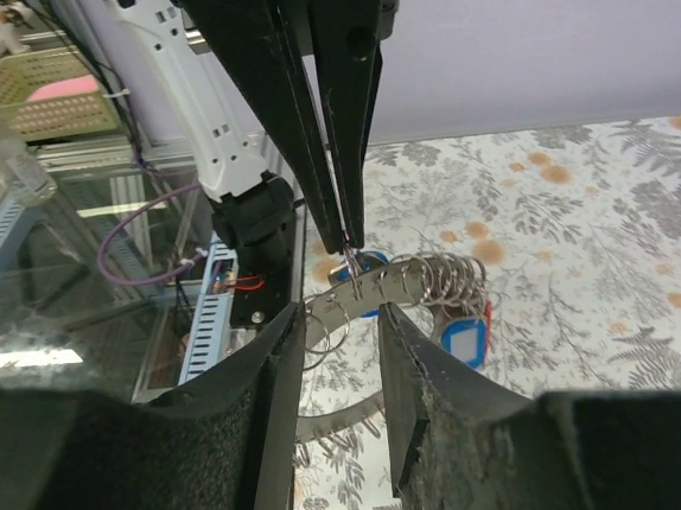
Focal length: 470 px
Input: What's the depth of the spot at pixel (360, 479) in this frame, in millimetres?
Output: 425 millimetres
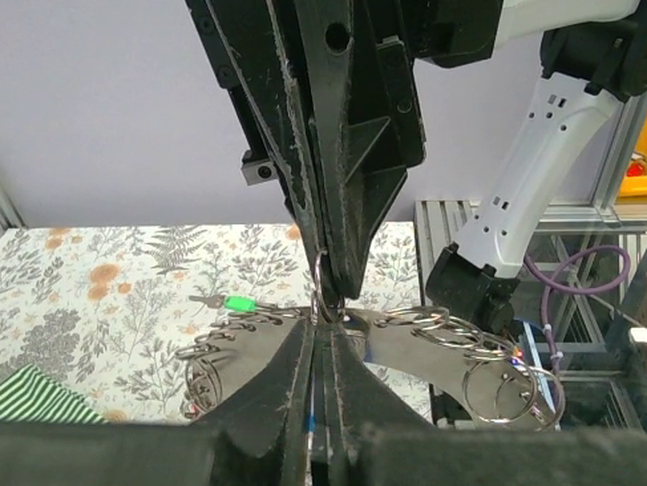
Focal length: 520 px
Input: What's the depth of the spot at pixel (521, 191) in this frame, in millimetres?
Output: 501 millimetres
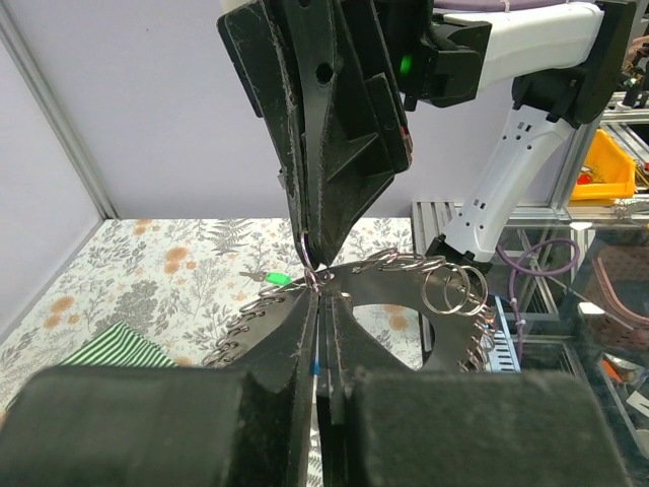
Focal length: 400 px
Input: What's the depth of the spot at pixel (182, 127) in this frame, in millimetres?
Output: 804 millimetres
